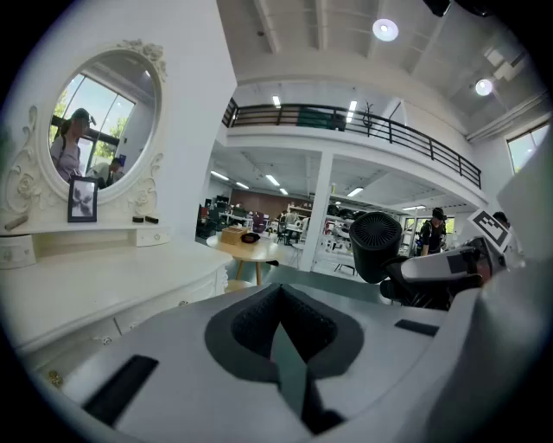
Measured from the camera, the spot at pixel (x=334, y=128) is 2.58 m away.
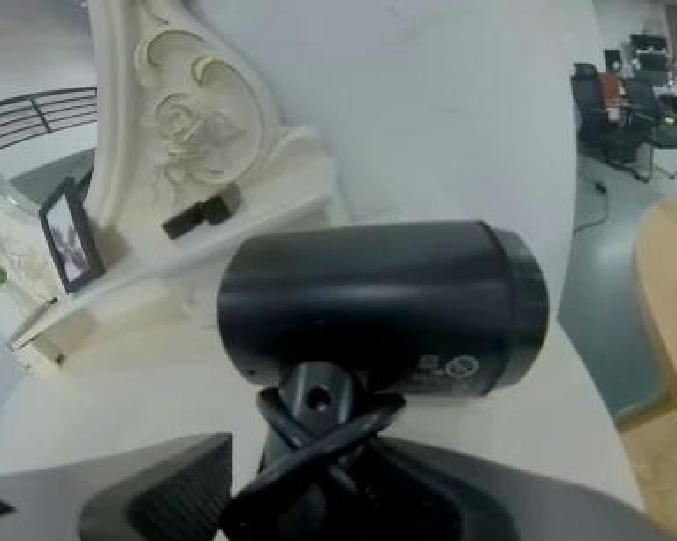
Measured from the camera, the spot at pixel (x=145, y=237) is 0.32 m away.
